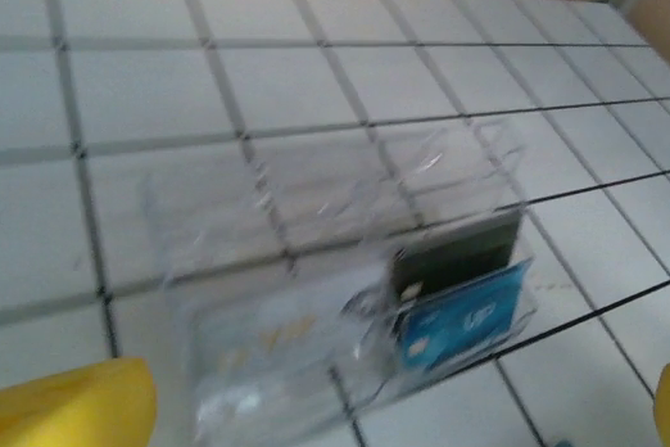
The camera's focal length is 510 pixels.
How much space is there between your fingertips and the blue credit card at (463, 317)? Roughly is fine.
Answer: 19 centimetres
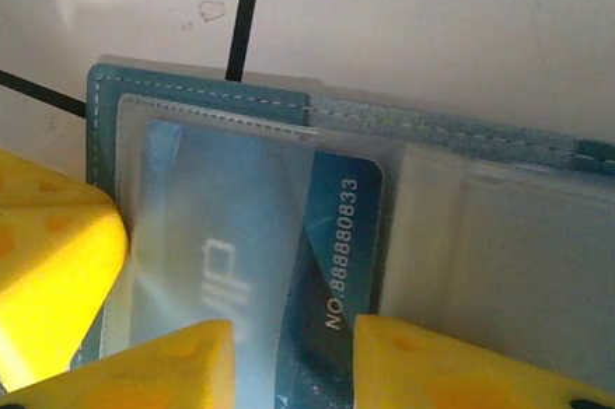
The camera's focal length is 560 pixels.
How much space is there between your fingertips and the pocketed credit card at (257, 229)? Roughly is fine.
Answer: 2 centimetres
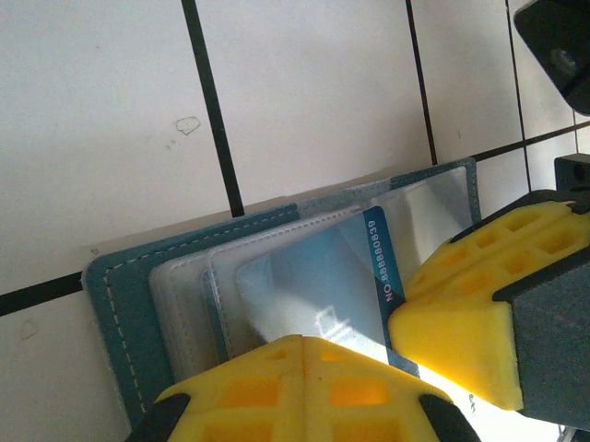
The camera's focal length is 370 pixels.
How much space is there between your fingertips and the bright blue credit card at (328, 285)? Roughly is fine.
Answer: 2 centimetres
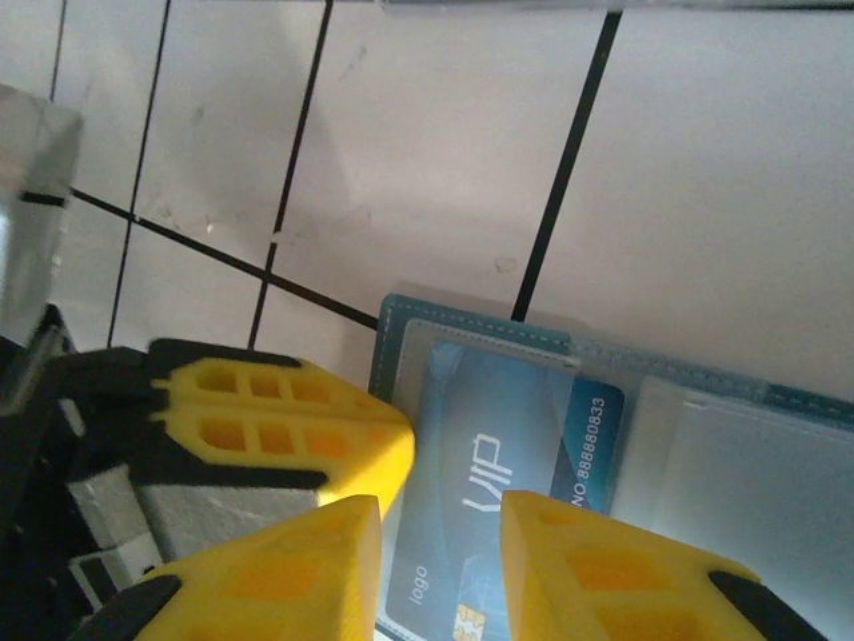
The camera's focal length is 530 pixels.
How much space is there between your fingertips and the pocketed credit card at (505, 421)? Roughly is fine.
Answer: 5 centimetres
